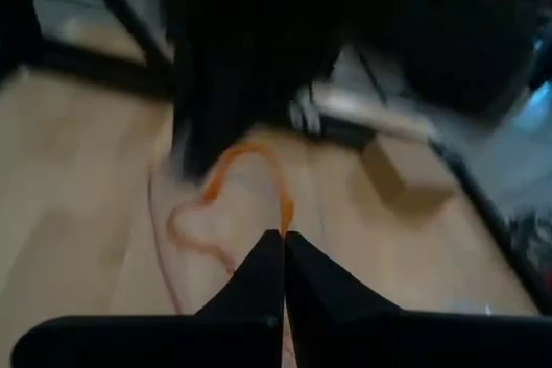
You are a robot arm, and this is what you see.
* **the small tan box width, estimated (millimetres):** 137
* **the small tan box z distance from camera (millimetres):** 466
